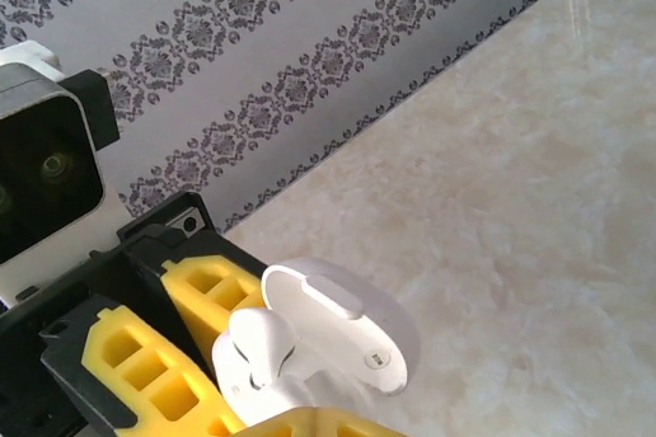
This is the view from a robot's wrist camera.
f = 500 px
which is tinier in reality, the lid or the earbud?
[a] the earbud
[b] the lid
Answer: [a]
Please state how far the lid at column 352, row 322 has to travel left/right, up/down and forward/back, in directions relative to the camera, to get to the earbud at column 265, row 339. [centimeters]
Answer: Left 2.0 cm, down 0.4 cm, back 0.3 cm
